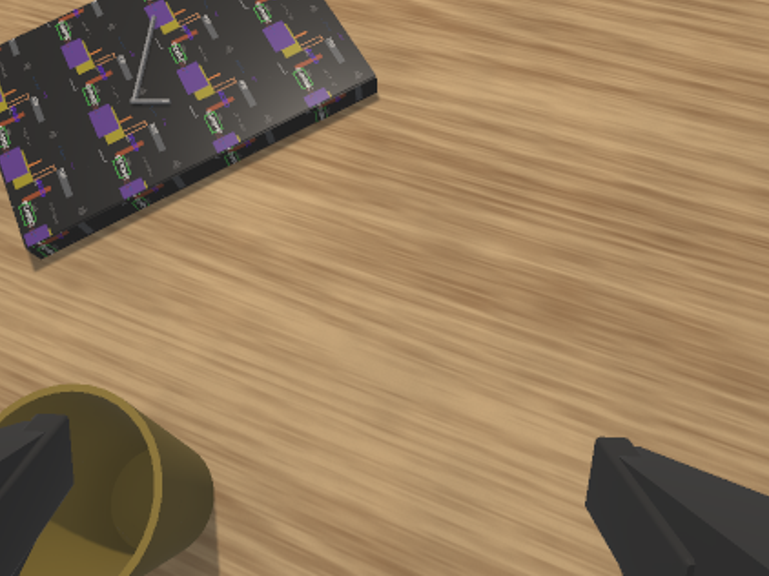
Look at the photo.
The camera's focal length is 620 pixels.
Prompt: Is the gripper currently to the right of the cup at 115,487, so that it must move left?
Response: yes

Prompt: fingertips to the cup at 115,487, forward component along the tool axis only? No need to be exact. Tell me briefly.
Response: About 187 mm along the axis.

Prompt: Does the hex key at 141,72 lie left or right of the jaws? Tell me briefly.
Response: The hex key at 141,72? left.

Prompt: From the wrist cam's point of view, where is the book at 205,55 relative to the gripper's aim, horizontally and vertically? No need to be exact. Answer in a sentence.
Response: Jog 90 mm left and 83 mm up.

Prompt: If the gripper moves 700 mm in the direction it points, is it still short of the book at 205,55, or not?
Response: no

